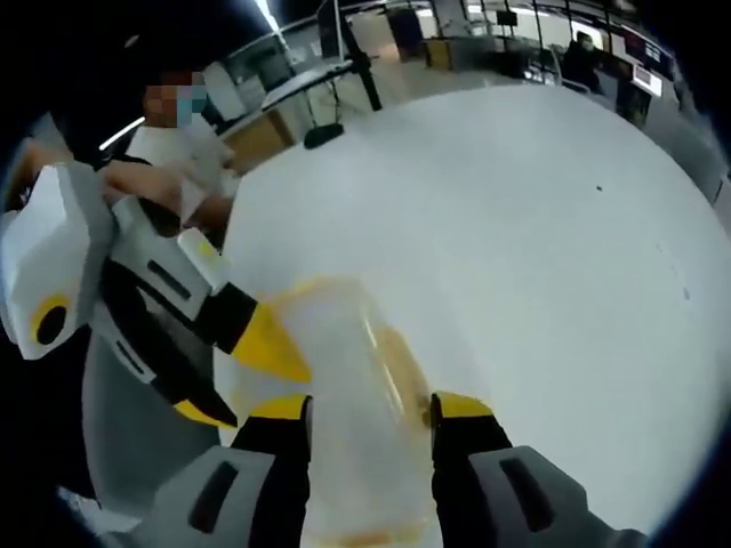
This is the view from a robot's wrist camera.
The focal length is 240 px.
Find out if the point at column 516, row 413 is farther than 2.9 in from the camera
A) No
B) Yes
-> B) Yes
Estimate, in the real 3D scene, the distance from the point at column 400, row 199 to the point at column 516, row 413.
A) 10.6 in
B) 50.6 in
C) 23.2 in
D) 110.6 in
-> A) 10.6 in
Could you estimate how far the point at column 314, row 308 is from the camera?
A) 5.2 in
B) 9.7 in
-> B) 9.7 in
please estimate depth for the point at column 308, row 103
A) 18.1 in
B) 30.1 in
-> B) 30.1 in
the depth at the point at column 443, row 243?
A) 27.3 in
B) 5.6 in
C) 16.1 in
D) 9.5 in
-> D) 9.5 in
For the point at column 337, row 373 and the point at column 383, row 234, whose distance to the camera is larger?
A) the point at column 383, row 234
B) the point at column 337, row 373
-> A) the point at column 383, row 234
